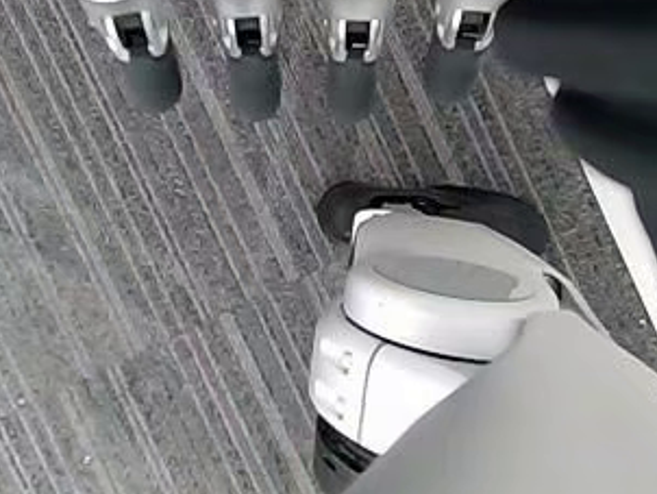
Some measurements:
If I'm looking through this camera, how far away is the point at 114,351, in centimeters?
Around 63.1 cm.
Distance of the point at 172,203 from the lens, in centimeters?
Around 60.6 cm.
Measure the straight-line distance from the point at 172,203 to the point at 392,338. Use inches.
Around 15.2 in.
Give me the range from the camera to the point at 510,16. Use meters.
Around 0.071 m.
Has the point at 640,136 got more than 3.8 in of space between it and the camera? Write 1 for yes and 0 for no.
0
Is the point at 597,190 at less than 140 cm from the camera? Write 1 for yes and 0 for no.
1
